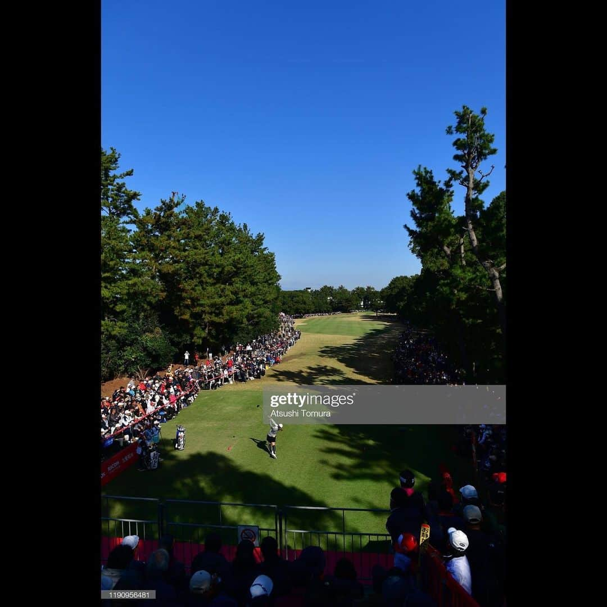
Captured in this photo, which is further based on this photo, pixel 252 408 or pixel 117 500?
pixel 252 408

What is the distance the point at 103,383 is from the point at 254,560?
2416 centimetres

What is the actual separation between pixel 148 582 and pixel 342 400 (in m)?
15.3

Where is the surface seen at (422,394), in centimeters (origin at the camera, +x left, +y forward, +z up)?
(-633, 1880, -484)

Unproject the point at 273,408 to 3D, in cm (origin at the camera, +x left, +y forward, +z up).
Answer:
(153, 1795, -533)

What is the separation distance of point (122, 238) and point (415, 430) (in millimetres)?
19047

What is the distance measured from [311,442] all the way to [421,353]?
1643 centimetres

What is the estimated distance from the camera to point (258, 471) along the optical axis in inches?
445

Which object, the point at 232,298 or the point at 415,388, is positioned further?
the point at 232,298

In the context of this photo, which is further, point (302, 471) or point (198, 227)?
point (198, 227)

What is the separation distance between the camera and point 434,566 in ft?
15.6

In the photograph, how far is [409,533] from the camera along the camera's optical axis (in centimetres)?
559

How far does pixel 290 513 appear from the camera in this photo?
349 inches

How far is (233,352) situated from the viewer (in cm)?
3244

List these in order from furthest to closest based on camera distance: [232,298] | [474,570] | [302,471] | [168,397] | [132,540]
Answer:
[232,298] > [168,397] > [302,471] > [132,540] > [474,570]

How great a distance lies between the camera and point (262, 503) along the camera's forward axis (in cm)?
947

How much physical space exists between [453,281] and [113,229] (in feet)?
61.3

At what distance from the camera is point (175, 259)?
28.2m

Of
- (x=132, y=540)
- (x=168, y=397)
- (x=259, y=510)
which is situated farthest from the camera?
(x=168, y=397)

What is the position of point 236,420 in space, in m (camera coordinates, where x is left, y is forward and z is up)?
(3.07, 16.12, -5.36)

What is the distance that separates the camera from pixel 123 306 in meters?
21.3

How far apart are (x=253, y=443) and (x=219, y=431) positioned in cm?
208

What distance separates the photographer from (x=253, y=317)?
3791 cm
